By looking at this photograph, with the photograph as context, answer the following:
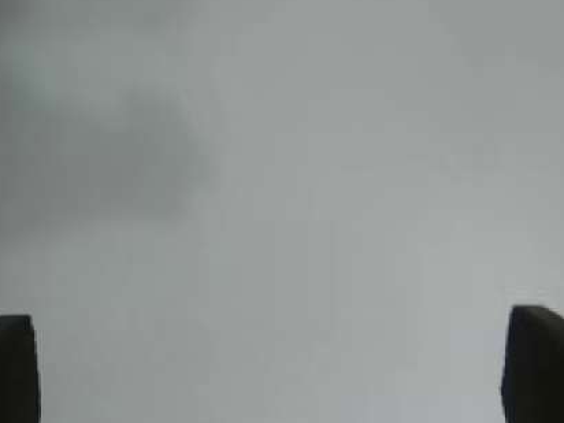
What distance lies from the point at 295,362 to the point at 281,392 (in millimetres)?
19

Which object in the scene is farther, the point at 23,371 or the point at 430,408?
the point at 430,408

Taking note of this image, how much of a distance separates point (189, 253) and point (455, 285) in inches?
5.71

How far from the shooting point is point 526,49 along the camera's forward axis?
0.36m

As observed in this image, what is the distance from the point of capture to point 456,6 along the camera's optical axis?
350 mm

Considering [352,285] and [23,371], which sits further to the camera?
[352,285]

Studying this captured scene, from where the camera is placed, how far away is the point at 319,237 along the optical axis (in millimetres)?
370

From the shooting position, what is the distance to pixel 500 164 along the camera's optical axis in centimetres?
36.9

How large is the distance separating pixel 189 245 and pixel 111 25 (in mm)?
121

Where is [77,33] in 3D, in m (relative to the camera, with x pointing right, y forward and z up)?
(-0.104, 0.340, 0.090)

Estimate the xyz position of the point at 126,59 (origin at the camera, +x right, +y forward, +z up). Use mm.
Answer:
(-80, 344, 78)

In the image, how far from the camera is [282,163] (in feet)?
1.18

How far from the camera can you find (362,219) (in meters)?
0.37

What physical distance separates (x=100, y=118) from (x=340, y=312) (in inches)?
6.51

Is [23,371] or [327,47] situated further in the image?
[327,47]

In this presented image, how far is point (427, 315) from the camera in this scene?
1.255 ft

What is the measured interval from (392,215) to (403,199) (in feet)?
0.04

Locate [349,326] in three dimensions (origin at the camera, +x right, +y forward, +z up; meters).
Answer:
(0.037, 0.381, -0.063)

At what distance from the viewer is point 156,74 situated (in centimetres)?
34.7

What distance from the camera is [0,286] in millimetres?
365

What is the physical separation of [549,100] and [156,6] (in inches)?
8.25
